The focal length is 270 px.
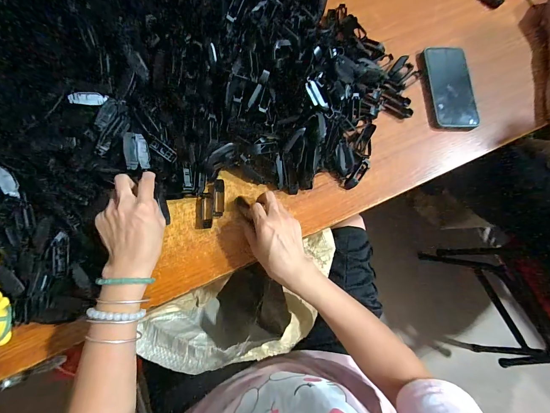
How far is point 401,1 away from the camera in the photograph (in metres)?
0.545

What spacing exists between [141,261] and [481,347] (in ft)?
3.456

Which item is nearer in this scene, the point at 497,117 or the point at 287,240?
the point at 287,240

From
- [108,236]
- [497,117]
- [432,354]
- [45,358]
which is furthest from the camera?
[432,354]

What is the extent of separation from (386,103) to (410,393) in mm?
429

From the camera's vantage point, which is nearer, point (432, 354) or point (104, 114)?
point (104, 114)

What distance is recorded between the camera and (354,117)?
1.492 ft

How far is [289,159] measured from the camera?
41.5 centimetres

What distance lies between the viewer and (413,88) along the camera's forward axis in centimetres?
48.7

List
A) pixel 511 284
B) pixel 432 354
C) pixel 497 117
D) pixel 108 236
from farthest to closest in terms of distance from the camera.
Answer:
1. pixel 432 354
2. pixel 511 284
3. pixel 497 117
4. pixel 108 236

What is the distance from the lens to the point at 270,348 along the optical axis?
381 mm

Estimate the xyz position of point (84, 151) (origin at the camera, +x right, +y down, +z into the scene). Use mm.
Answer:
(-251, -72, 353)

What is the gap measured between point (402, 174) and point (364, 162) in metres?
0.070

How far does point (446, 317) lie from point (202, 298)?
89.2 cm

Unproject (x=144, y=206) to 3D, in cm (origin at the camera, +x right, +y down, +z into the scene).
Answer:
(-15.2, 0.0, 31.5)

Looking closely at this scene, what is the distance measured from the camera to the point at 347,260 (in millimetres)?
517

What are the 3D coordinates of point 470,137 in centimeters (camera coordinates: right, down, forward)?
(33.5, -11.9, 46.8)

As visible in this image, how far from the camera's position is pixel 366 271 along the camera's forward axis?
1.727ft

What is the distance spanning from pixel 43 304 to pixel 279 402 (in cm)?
32.7

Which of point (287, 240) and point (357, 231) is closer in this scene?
point (287, 240)

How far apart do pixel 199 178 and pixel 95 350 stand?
0.243m

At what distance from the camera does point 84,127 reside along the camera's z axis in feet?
1.168

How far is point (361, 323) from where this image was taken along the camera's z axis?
33.5 centimetres
